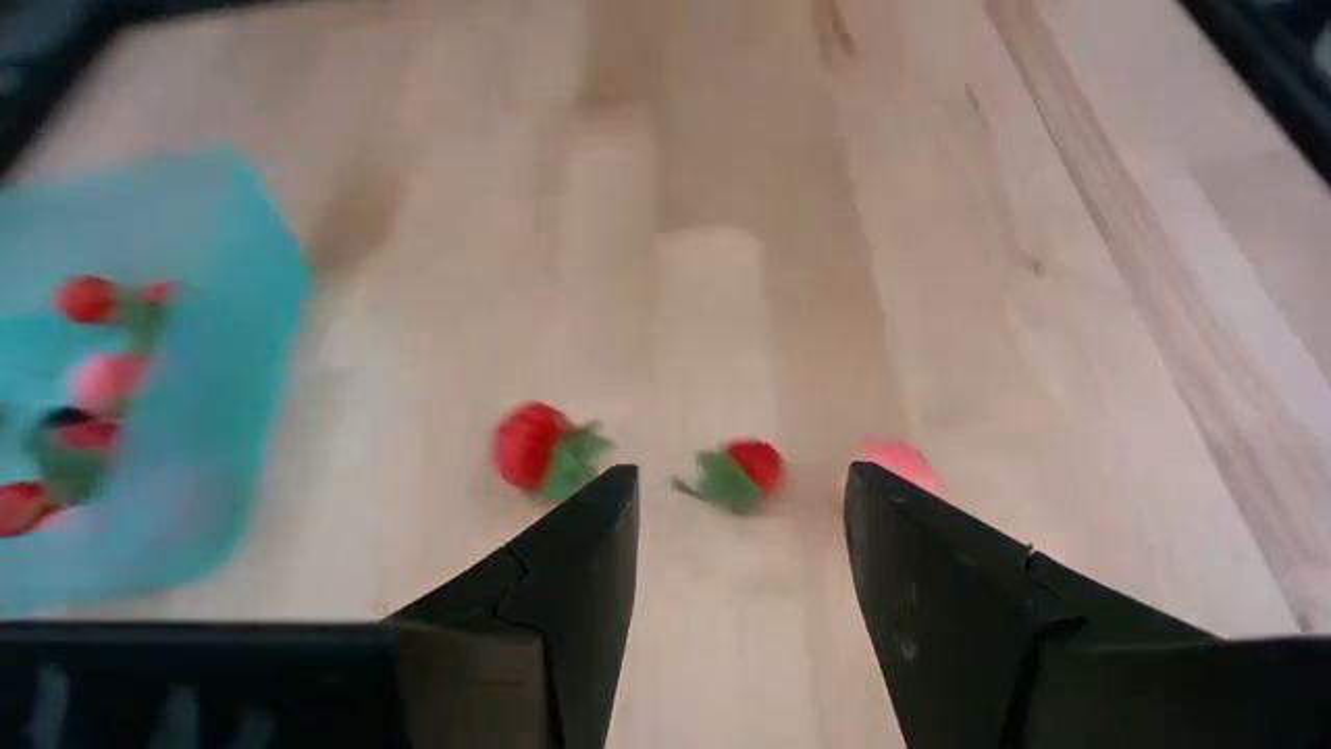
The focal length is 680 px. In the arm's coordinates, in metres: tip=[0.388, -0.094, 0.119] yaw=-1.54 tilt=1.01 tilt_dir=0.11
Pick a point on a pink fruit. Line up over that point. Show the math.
Pink fruit: pixel (109, 373)
Spot straight below the gripper: (755, 681)
Error right in the image: about -0.264 m
Error up in the image: about 0.124 m
Image right, in the arm's axes = (cos(yaw), sin(yaw)) = (cos(-1.54), sin(-1.54)) = (0.031, -1.000)
Image up, in the arm's axes = (-sin(yaw), cos(yaw)) = (1.000, 0.031)
Move = error right * image right + error up * image up = -0.264 * (0.031, -1.000) + 0.124 * (1.000, 0.031) = (0.116, 0.268) m
Target = tip + move = (0.388, -0.094) + (0.116, 0.268) = (0.504, 0.174) m
Length of the move = sqrt(0.116^2 + 0.268^2) = 0.292 m
Lined up before the move (within 0.02 m)? 0.292 >= 0.02, so no
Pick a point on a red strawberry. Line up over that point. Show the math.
Red strawberry: pixel (25, 502)
Spot straight below the gripper: (755, 681)
Error right in the image: about -0.210 m
Error up in the image: about 0.040 m
Image right, in the arm's axes = (cos(yaw), sin(yaw)) = (cos(-1.54), sin(-1.54)) = (0.031, -1.000)
Image up, in the arm's axes = (-sin(yaw), cos(yaw)) = (1.000, 0.031)
Move = error right * image right + error up * image up = -0.210 * (0.031, -1.000) + 0.040 * (1.000, 0.031) = (0.033, 0.211) m
Target = tip + move = (0.388, -0.094) + (0.033, 0.211) = (0.421, 0.117) m
Length of the move = sqrt(0.033^2 + 0.211^2) = 0.214 m
Lined up before the move (within 0.02 m)? 0.214 >= 0.02, so no
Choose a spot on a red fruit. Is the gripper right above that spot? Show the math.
Red fruit: pixel (86, 294)
Spot straight below the gripper: (755, 681)
Error right in the image: about -0.318 m
Error up in the image: about 0.187 m
Image right, in the arm's axes = (cos(yaw), sin(yaw)) = (cos(-1.54), sin(-1.54)) = (0.031, -1.000)
Image up, in the arm's axes = (-sin(yaw), cos(yaw)) = (1.000, 0.031)
Move = error right * image right + error up * image up = -0.318 * (0.031, -1.000) + 0.187 * (1.000, 0.031) = (0.177, 0.324) m
Target = tip + move = (0.388, -0.094) + (0.177, 0.324) = (0.565, 0.230) m
Length of the move = sqrt(0.177^2 + 0.324^2) = 0.369 m
Lined up (within 0.02 m)? 0.369 >= 0.02, so no
